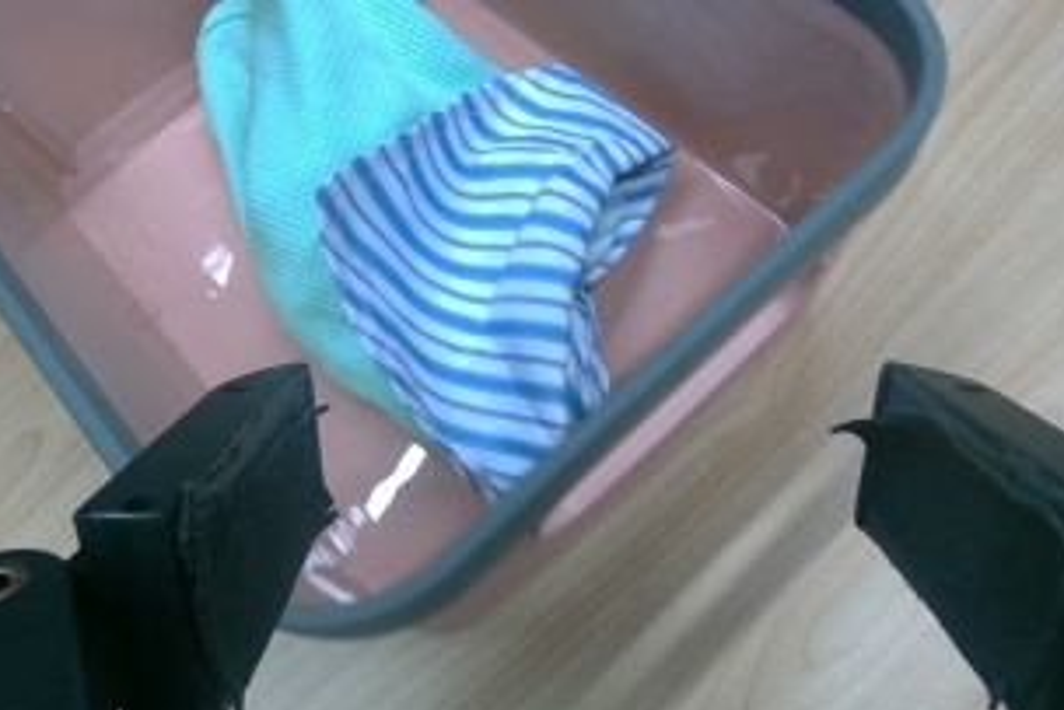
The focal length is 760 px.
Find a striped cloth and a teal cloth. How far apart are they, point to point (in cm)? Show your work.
Striped cloth: pixel (484, 218), depth ≈ 21.3 cm
Teal cloth: pixel (323, 71), depth ≈ 23.5 cm
Offset across the image ≈ 7.3 cm
Depth offset = 23.5 - 21.3 = 2.2 cm
Straight-line distance = √(offset across the image² + depth offset²) = √(7.3² + 2.2²) = 7.6 cm
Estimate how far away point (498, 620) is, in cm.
21.5
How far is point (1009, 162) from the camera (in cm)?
24.7
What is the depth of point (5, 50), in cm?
26.2
